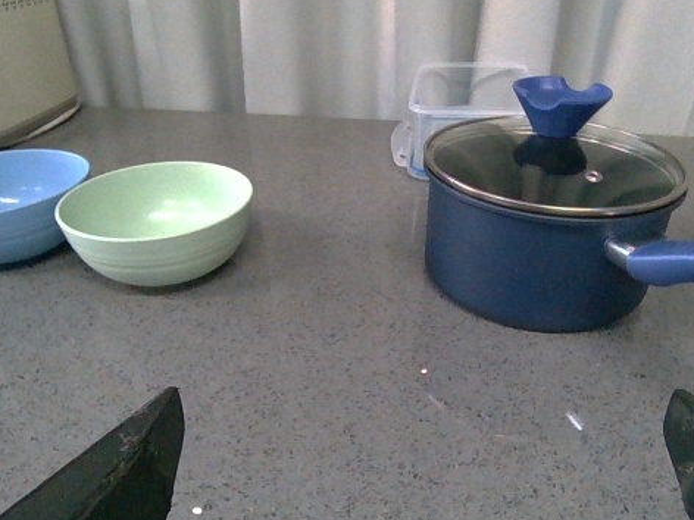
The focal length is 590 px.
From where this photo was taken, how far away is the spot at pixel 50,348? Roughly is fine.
366 millimetres
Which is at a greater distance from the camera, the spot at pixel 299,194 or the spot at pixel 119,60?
the spot at pixel 119,60
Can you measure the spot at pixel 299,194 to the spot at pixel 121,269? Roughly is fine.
222 millimetres
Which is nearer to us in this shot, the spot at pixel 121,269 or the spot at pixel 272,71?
the spot at pixel 121,269
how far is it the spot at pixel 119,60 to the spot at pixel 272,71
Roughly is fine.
227 millimetres
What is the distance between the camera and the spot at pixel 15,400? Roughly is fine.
328 millimetres
